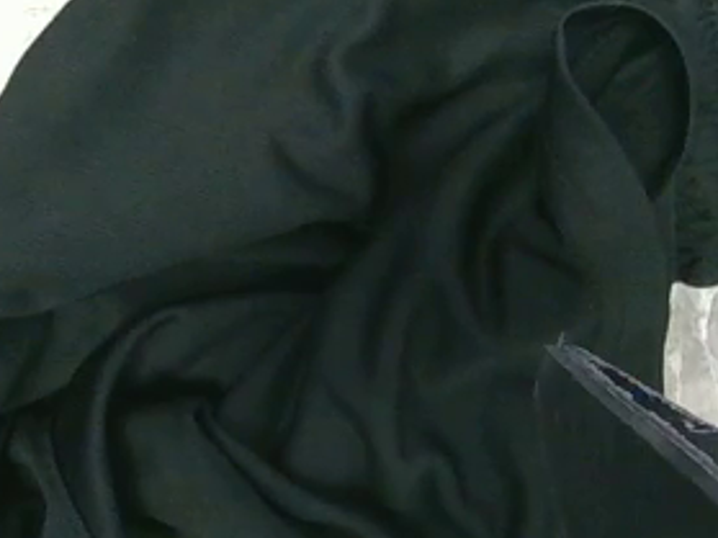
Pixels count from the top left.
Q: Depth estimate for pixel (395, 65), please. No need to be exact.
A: 10 in.
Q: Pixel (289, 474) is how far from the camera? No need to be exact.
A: 10 in.
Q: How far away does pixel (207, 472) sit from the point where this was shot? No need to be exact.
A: 10 in.
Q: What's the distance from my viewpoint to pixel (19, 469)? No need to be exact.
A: 10 in.
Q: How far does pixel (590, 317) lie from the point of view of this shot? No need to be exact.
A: 9 in.
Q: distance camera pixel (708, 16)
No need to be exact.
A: 10 in.
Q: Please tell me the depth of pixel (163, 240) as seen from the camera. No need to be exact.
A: 9 in.
